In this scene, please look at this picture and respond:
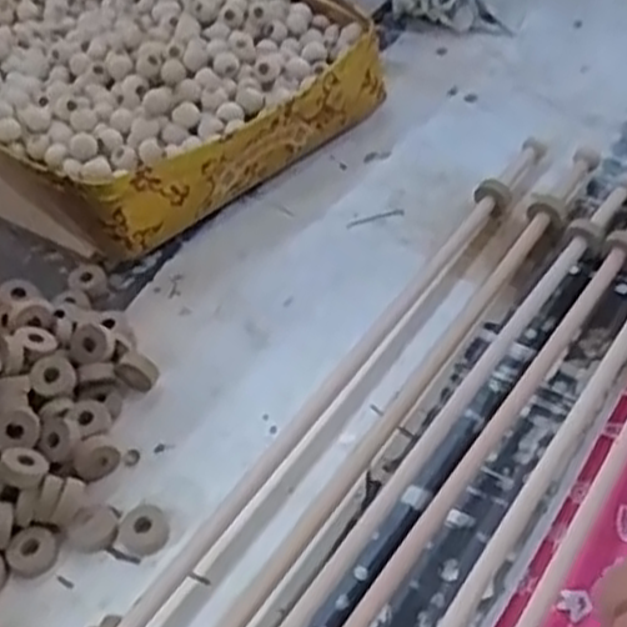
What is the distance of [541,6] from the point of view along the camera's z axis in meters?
0.81

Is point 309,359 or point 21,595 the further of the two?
point 309,359

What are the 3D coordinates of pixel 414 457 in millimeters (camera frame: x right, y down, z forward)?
(55, 78, 506)

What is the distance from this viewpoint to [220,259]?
0.65 m

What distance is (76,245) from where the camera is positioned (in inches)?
26.18

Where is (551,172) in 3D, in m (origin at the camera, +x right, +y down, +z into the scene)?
(0.171, -0.101, 0.661)

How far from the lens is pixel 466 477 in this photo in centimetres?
50.5

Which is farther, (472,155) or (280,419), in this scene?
(472,155)

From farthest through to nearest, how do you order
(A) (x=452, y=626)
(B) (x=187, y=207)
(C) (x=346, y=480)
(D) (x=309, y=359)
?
(B) (x=187, y=207), (D) (x=309, y=359), (C) (x=346, y=480), (A) (x=452, y=626)

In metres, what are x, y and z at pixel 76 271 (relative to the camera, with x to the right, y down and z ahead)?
(-0.163, -0.029, 0.643)

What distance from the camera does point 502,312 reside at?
577mm

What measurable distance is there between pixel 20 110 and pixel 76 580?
0.36m

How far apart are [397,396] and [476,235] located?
0.462 ft

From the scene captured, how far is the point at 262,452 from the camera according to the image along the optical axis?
0.53m

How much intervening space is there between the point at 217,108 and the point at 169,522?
302 millimetres

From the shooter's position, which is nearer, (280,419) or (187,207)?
(280,419)

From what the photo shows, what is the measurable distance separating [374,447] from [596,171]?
0.28 m

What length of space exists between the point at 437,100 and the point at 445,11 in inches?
4.01

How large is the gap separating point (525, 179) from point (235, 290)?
223 mm

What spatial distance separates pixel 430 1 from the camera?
80.6 cm

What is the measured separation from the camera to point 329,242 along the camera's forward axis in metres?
0.64

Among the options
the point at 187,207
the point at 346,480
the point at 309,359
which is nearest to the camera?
the point at 346,480

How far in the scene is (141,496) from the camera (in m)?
0.51
